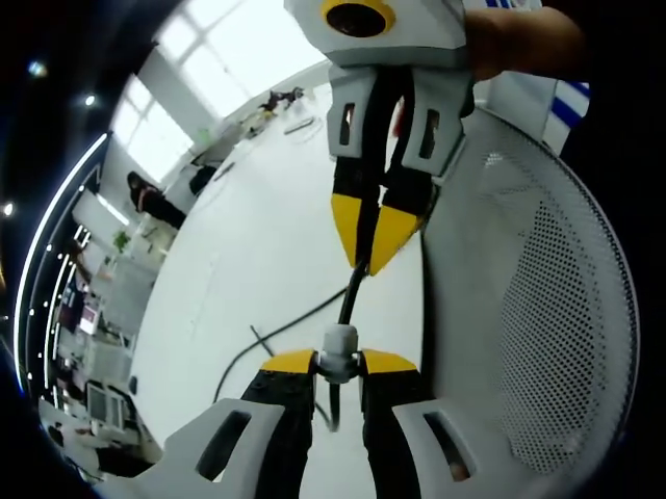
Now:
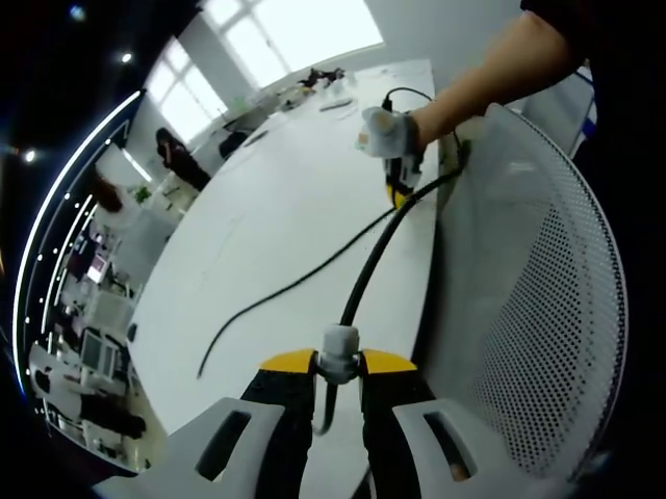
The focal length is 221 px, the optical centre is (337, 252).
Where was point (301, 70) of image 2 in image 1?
[260, 94]
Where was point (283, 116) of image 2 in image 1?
[249, 144]
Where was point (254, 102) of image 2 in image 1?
[218, 133]
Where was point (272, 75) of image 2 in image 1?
[233, 102]
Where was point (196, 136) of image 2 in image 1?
[166, 175]
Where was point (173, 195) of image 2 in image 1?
[152, 236]
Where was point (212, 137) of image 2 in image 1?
[182, 174]
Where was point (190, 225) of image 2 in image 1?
[174, 265]
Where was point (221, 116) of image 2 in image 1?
[188, 152]
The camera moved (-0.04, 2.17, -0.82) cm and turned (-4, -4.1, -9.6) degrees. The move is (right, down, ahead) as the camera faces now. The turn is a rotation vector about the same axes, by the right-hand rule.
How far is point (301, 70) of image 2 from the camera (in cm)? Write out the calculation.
Match in image 1: (260, 94)
Lens distortion: too large to triangulate
Estimated depth ≈ 168.8 cm
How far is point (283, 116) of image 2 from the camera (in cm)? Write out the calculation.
Match in image 1: (249, 144)
Lens distortion: too large to triangulate
Estimated depth ≈ 119.7 cm
